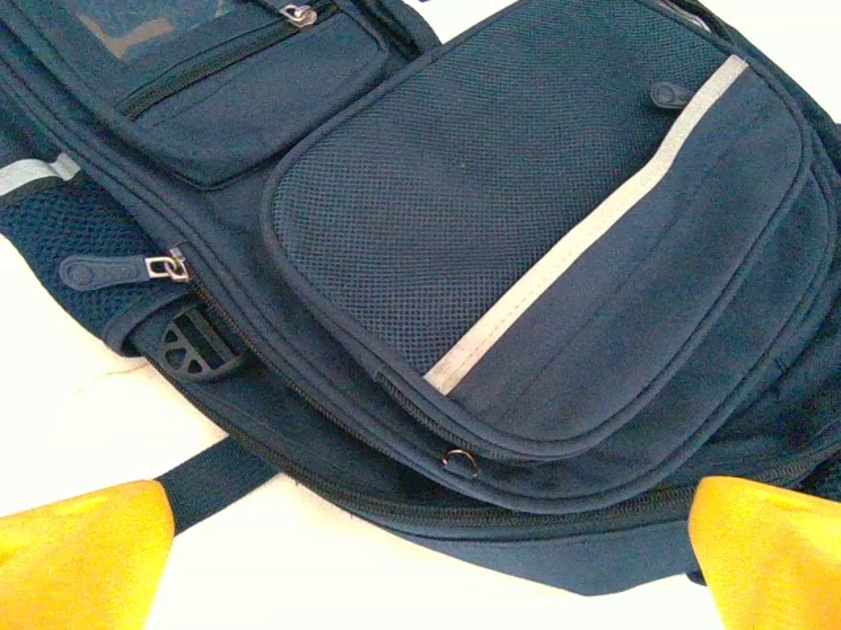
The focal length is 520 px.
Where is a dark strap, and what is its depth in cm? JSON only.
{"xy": [226, 471], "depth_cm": 20.8}
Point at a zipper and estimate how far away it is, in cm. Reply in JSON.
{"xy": [298, 22], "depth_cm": 22.8}
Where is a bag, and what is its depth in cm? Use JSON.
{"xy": [497, 282], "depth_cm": 19.1}
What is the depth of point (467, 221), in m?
0.201
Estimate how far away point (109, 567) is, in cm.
7.8
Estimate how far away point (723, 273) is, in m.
0.201
